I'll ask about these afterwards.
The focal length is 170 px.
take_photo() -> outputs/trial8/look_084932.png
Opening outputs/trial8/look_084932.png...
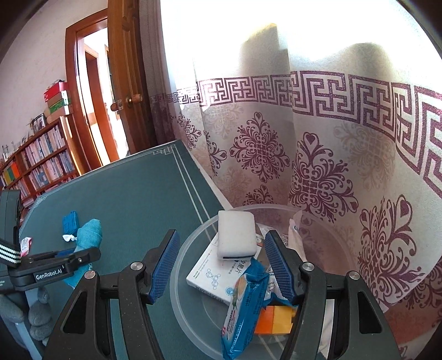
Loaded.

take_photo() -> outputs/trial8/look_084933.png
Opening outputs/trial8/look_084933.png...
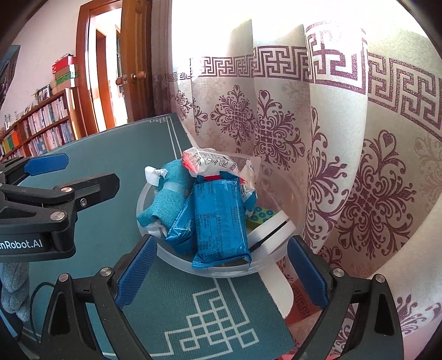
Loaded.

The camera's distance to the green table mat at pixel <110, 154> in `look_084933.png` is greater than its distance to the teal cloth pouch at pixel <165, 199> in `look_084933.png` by 220 mm.
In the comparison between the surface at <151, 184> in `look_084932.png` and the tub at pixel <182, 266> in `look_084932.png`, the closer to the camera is the tub at pixel <182, 266> in `look_084932.png`.
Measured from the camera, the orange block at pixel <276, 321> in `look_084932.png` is 119 mm away.
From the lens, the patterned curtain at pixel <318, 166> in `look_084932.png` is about 179 mm away.
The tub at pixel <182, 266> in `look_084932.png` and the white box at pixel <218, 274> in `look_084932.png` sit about 45 mm from each other.
